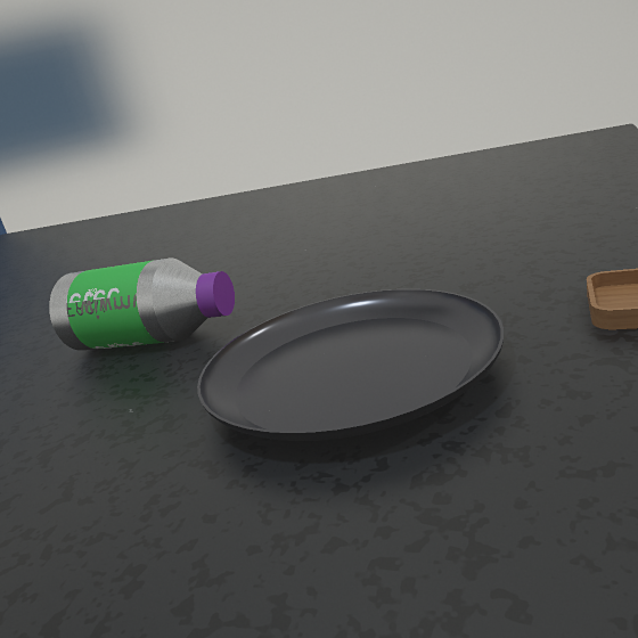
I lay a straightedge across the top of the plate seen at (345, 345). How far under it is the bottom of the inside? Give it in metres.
0.012 metres
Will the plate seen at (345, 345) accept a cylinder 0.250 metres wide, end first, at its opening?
no
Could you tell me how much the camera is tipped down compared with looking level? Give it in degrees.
21 deg
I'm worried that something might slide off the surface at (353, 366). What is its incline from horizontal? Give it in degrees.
0 deg
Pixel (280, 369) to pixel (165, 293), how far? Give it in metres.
0.108 metres
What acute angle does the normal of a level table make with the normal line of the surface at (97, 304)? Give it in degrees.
66 deg
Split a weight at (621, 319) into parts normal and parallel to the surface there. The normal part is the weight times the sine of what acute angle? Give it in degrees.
0 deg
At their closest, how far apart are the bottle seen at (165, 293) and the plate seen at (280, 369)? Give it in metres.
0.038 metres
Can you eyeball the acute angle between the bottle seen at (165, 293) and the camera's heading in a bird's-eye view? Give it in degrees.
69 deg
